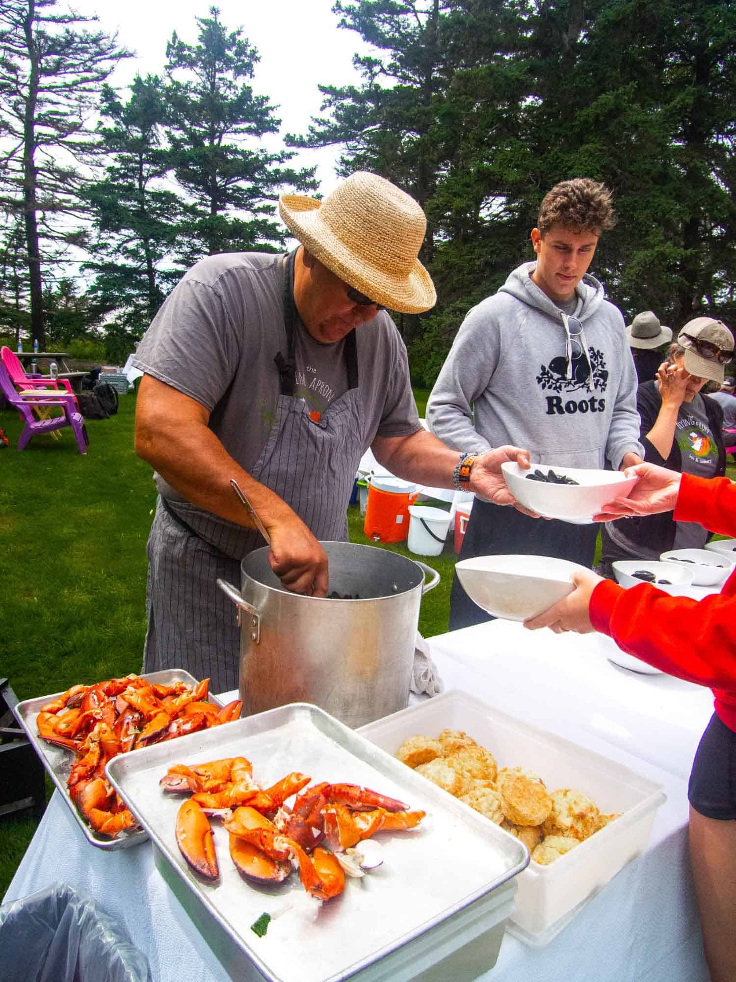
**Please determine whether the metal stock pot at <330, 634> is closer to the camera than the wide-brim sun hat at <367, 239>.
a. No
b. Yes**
b

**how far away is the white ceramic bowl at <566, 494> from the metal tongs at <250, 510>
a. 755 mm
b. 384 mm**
a

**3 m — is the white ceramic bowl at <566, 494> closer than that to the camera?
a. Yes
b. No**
a

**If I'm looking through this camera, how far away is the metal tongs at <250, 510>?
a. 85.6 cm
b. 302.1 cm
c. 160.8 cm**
c

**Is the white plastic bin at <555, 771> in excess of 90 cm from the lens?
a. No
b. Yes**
b

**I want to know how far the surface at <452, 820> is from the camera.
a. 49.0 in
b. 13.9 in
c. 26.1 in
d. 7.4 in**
a

